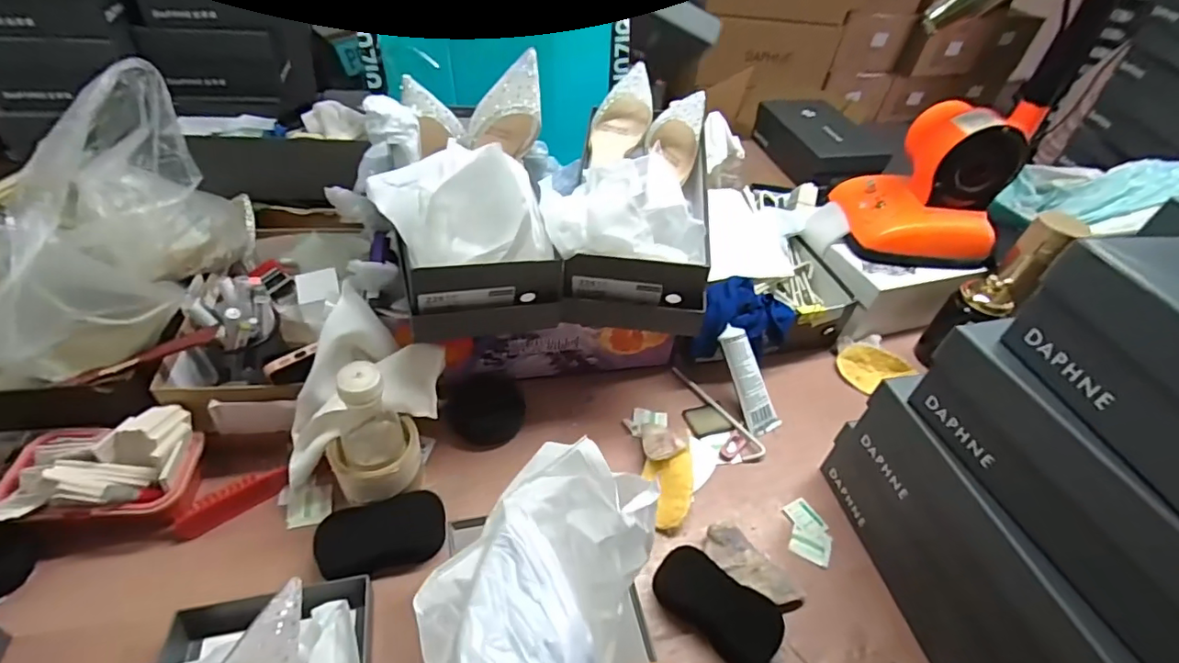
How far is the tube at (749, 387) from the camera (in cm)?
72.8
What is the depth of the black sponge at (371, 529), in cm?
56.8
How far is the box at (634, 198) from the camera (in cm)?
65.9
